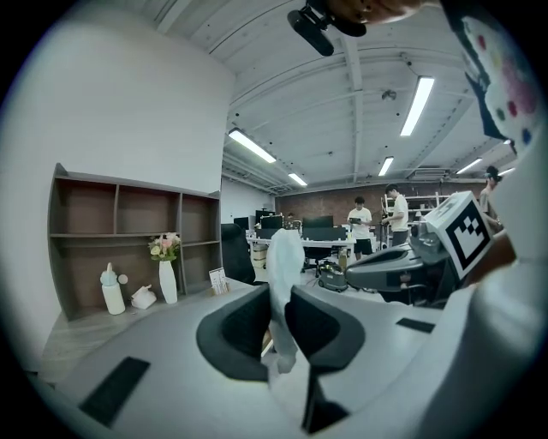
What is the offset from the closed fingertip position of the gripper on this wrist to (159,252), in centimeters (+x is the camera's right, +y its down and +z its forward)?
(-48.5, 8.4, 31.8)

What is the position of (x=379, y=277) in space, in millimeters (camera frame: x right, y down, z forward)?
(131, 71, 124)

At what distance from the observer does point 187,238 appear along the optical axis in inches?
28.15

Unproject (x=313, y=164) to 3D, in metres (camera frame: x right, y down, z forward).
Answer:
(1.231, -1.697, 3.630)

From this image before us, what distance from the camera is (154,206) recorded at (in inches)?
21.63

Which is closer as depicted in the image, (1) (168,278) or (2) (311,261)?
(1) (168,278)

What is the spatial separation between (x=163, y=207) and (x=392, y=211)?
5.371 metres

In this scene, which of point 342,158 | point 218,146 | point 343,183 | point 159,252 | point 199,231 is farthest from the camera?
point 343,183

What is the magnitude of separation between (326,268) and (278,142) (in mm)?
2748

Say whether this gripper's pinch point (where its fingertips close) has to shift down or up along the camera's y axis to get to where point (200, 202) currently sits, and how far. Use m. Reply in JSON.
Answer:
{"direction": "up", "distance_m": 0.171}

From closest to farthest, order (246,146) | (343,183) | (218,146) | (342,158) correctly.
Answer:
(218,146) < (246,146) < (342,158) < (343,183)

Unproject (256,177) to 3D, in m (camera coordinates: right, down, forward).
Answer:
(-0.615, -1.540, 4.547)

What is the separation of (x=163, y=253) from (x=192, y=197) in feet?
1.242

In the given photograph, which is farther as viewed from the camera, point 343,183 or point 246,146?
point 343,183

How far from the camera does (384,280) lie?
0.390 ft

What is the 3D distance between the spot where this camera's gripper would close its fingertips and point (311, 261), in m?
3.417

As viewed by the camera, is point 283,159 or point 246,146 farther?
point 283,159

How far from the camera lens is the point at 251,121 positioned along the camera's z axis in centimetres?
196.7

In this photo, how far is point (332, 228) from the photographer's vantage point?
2.241m

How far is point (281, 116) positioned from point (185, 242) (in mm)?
2332

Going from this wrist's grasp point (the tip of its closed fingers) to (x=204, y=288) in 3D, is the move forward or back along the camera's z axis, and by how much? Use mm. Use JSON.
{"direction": "forward", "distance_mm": 554}

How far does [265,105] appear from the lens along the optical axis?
1615 millimetres

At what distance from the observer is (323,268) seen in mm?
2011

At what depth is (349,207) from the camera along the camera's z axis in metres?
4.452

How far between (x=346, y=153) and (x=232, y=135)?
2.807 m

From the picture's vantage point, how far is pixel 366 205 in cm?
420.2

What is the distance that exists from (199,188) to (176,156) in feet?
0.835
